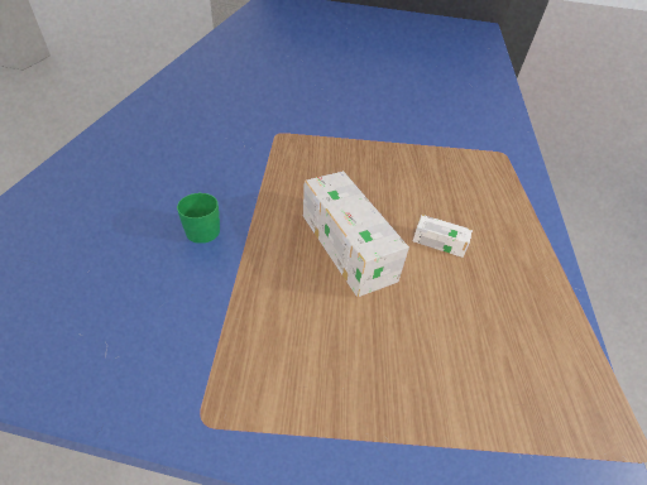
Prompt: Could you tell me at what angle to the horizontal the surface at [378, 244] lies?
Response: approx. 0 deg

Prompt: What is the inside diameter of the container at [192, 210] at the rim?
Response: approx. 37 mm

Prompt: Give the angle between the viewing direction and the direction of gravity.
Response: approx. 45 deg

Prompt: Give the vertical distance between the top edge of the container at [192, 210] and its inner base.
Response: approx. 29 mm

